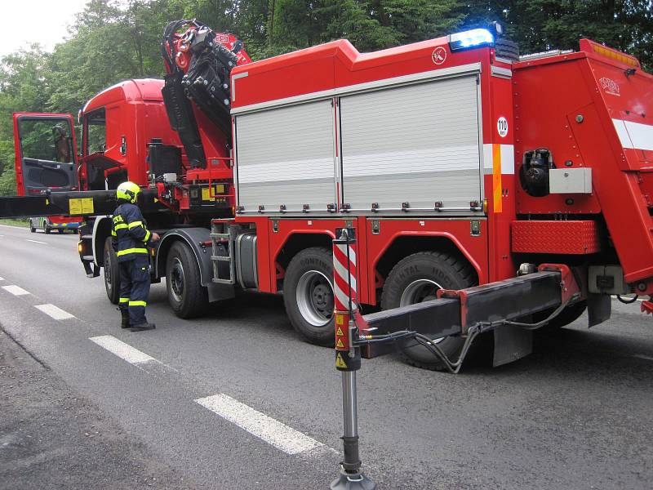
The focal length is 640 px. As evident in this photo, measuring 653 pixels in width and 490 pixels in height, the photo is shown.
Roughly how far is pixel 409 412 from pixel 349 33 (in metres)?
13.7

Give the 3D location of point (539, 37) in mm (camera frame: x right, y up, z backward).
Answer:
(5464, 5318, -16359)

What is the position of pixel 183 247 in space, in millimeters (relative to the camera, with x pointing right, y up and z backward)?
(-1886, -38, -8414)

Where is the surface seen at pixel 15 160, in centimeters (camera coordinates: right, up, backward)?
(-514, 140, -1058)

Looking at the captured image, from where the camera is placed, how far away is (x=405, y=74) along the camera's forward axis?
5.62 m

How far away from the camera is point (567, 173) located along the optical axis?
201 inches

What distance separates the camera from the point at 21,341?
24.2ft

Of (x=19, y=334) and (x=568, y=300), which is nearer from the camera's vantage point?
(x=568, y=300)

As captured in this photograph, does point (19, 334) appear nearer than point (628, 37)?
Yes

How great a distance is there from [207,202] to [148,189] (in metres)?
1.29

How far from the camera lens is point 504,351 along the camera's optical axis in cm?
532

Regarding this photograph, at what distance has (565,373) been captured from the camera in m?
5.51

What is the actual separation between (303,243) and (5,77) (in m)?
68.3

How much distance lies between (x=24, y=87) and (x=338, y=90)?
5376 centimetres

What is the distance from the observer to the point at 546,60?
17.4ft

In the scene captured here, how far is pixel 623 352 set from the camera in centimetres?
611

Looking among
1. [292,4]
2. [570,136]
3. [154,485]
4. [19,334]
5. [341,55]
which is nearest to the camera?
[154,485]

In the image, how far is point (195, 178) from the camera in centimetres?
860

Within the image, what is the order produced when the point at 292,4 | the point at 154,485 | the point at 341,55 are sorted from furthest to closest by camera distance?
the point at 292,4 → the point at 341,55 → the point at 154,485

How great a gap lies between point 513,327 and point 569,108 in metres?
1.87

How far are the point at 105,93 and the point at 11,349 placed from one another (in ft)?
15.0

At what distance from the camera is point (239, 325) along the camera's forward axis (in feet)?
26.1

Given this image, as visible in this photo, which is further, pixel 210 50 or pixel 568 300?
pixel 210 50
